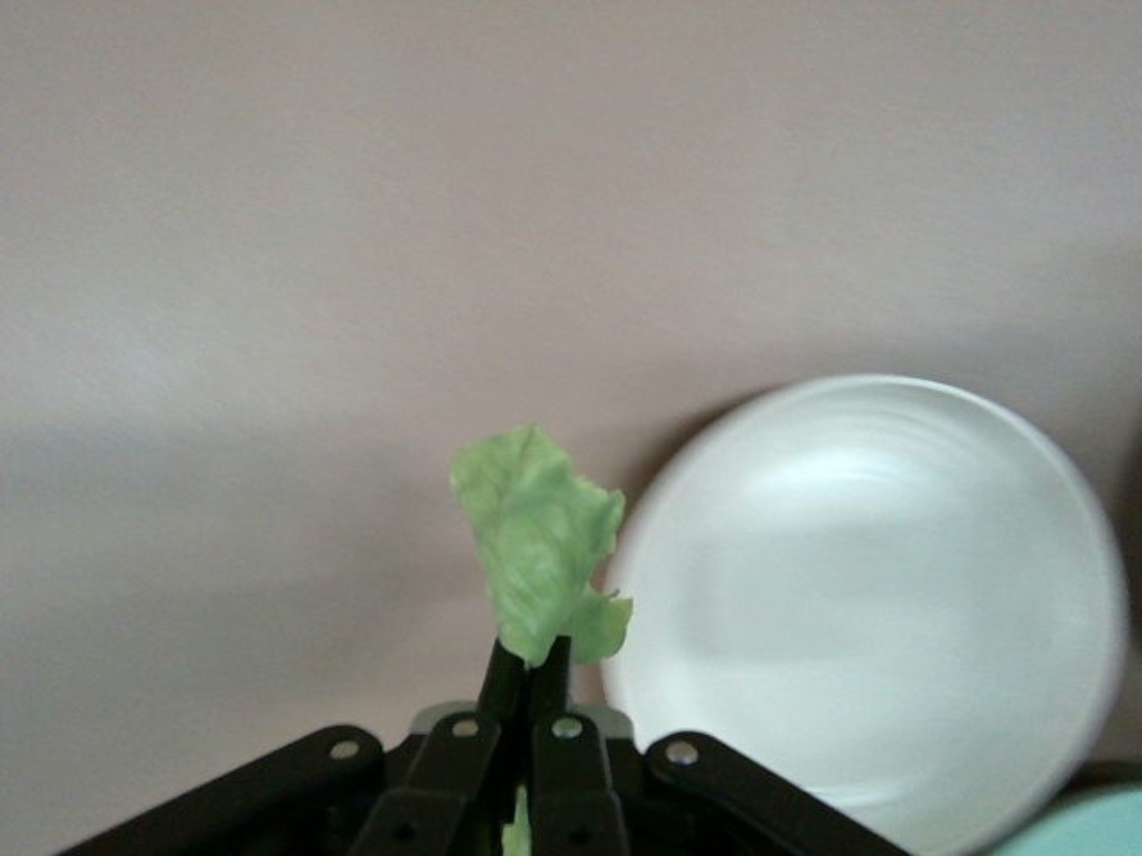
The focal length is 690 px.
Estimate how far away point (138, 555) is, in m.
0.270
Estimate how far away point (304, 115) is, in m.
0.259
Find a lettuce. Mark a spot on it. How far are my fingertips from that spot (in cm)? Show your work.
Where the fingertips would meet: at (533, 697), depth: about 16.4 cm
Lettuce: at (545, 525), depth: about 15.0 cm
Ahead = object depth - fingertip depth = 15.0 - 16.4 = -1.4 cm
Right of the fingertips: about 0.4 cm
Down from the fingertips: about -4.3 cm
Total distance = sqrt(ahead^2 + right^2 + down^2) = sqrt((-1.4)^2 + 0.4^2 + (-4.3)^2) = 4.5 cm
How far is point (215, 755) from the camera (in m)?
0.278
